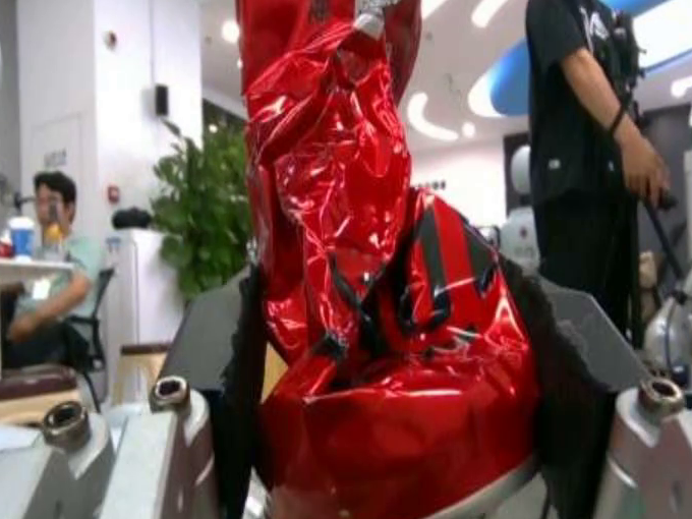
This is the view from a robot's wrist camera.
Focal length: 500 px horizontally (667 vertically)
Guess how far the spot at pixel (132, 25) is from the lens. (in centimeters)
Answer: About 402.8 centimeters.
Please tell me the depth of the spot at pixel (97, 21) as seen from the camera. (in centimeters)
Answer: About 373.1 centimeters.
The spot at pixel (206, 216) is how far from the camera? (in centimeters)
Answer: About 389.5 centimeters.
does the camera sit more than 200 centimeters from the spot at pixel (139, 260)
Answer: Yes.
